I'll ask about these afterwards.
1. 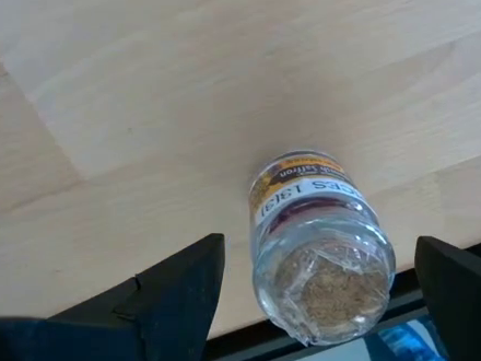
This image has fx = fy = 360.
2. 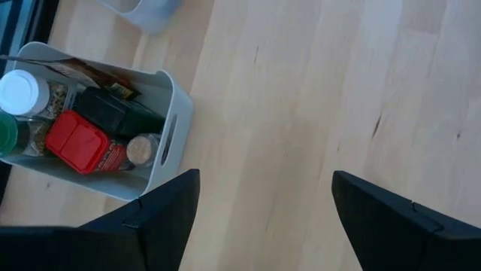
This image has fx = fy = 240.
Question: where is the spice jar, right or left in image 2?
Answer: left

